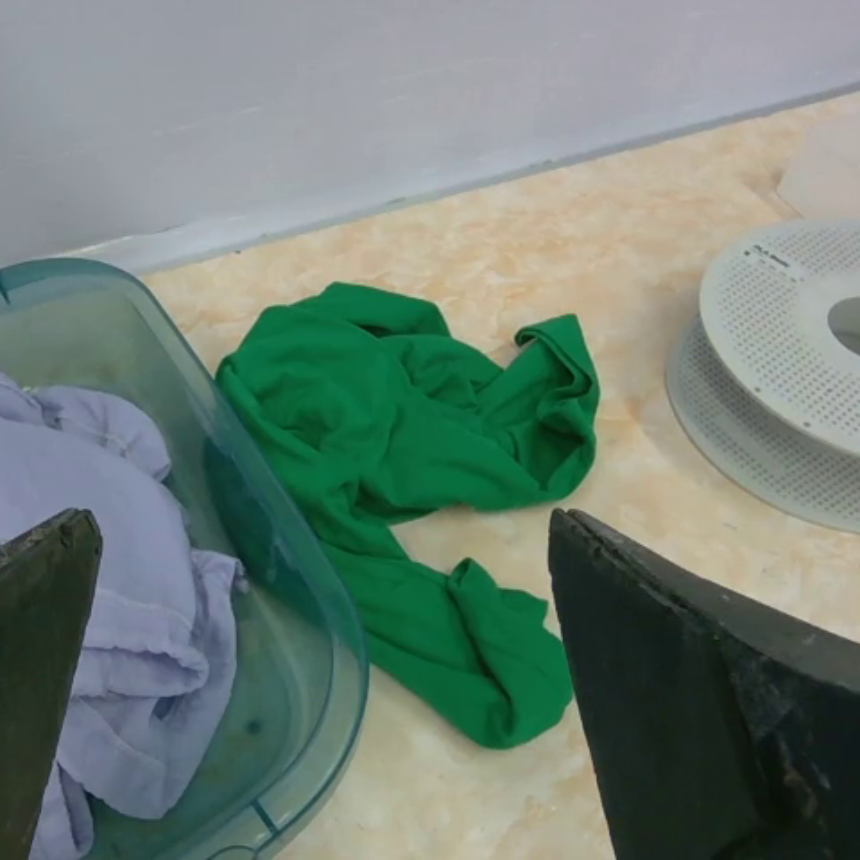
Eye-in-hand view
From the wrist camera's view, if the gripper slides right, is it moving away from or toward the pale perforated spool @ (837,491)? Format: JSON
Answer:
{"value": "toward"}
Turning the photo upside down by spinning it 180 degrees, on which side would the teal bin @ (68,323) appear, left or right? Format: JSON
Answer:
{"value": "right"}
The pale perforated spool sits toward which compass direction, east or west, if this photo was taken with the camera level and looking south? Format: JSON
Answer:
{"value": "west"}
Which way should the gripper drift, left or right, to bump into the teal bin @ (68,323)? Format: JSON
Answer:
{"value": "left"}
